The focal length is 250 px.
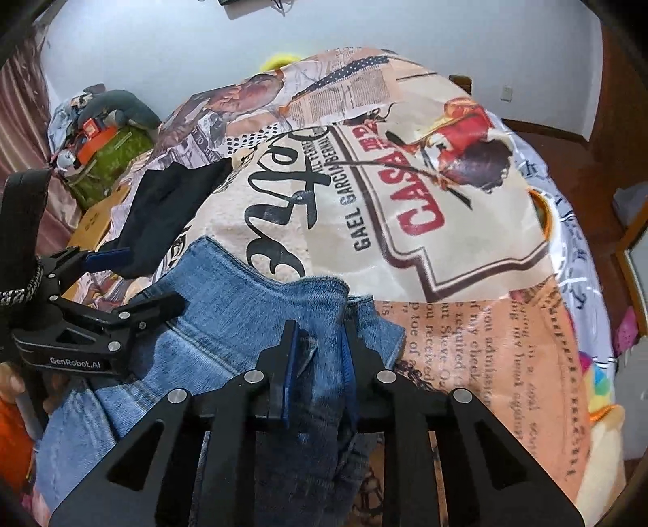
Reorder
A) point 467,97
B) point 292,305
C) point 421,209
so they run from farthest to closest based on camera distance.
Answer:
point 467,97 > point 421,209 > point 292,305

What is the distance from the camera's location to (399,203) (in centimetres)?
19.0

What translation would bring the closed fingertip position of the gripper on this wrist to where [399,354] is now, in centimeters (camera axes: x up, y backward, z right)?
(-2.2, -2.9, 5.6)

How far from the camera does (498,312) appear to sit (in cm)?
14.2

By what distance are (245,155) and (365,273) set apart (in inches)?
13.45

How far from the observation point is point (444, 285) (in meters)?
0.162

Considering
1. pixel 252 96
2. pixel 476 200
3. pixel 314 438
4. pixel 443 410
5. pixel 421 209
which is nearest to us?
pixel 443 410

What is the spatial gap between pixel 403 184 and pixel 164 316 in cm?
20.7

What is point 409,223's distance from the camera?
183 mm

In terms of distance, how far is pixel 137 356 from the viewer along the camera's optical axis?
0.125 meters

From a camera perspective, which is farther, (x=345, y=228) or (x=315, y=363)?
(x=345, y=228)

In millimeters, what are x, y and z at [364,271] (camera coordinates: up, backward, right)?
(-2, -187, 36)

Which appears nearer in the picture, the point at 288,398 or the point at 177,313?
the point at 288,398

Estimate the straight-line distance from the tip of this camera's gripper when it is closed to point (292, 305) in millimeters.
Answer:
22

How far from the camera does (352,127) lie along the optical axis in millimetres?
253

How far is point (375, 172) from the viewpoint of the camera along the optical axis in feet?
0.673

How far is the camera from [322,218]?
20.2cm

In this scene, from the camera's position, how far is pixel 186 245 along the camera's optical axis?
23.5cm

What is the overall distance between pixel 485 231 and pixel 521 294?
0.064m

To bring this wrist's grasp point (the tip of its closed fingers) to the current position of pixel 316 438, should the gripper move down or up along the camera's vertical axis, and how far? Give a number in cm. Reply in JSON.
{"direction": "down", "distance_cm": 2.9}

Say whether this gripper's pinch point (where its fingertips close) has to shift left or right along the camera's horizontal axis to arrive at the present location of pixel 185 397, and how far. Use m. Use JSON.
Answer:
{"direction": "left", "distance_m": 0.041}

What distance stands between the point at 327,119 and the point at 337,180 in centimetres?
24.0

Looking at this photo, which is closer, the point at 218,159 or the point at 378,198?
the point at 378,198

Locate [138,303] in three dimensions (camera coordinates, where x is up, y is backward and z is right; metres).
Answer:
(-0.021, -0.127, -0.111)

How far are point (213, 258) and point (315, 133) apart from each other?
0.193 metres

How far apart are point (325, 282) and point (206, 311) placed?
80mm

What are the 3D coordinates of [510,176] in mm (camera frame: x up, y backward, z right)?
(102, -200, 214)
